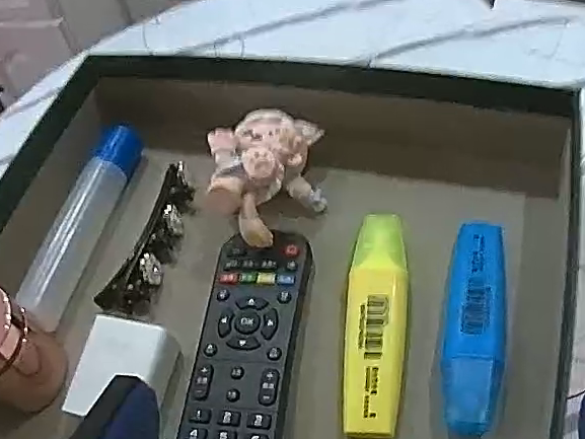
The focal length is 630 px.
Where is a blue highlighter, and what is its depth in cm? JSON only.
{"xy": [474, 299], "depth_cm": 26.5}
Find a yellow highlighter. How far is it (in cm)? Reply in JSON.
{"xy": [378, 272], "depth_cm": 27.5}
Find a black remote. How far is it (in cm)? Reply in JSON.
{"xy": [232, 427], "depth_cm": 23.8}
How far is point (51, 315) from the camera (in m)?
0.283
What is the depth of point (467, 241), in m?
0.288
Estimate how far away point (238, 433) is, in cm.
23.6
